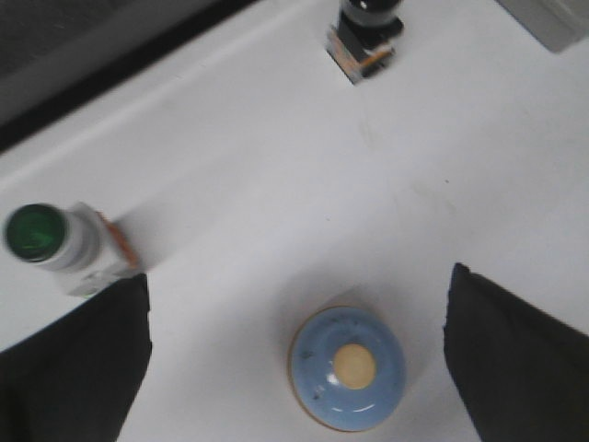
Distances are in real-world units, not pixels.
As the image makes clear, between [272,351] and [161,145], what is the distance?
0.14 metres

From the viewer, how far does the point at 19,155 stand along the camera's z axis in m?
0.28

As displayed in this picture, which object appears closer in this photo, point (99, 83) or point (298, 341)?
point (298, 341)

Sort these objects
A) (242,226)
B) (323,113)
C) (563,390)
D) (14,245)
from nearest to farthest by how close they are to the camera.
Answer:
1. (563,390)
2. (14,245)
3. (242,226)
4. (323,113)

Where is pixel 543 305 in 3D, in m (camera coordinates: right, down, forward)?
(0.140, 0.059, 0.258)

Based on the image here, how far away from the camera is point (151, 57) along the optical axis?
11.82 inches

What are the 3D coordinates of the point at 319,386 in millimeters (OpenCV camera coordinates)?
(11, 87, 212)

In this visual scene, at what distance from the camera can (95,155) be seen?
0.28 m

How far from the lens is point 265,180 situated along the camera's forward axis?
27.8cm

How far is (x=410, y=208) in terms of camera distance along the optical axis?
0.899 feet

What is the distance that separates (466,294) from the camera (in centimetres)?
9.7

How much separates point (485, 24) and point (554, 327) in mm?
290

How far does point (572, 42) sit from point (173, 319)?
0.32m

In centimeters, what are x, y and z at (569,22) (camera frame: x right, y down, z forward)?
(17.6, -11.4, 29.2)

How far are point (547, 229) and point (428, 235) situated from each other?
7.1 centimetres

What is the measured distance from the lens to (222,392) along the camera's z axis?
241 millimetres

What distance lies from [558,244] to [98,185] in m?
0.28

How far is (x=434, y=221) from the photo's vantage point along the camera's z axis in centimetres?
27.2

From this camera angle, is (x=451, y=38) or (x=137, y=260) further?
(x=451, y=38)

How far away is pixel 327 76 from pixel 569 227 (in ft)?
0.57

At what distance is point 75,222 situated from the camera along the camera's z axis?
0.20m

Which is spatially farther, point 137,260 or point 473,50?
point 473,50

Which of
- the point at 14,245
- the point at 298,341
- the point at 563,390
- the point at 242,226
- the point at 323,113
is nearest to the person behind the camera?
the point at 563,390
